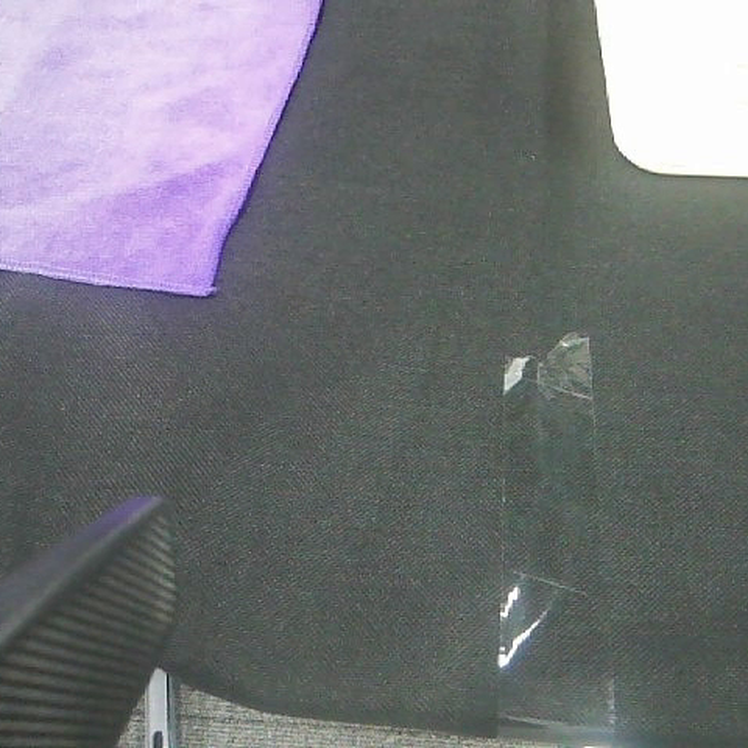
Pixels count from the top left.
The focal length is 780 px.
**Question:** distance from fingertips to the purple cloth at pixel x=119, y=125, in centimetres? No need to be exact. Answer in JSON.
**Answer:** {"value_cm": 42}

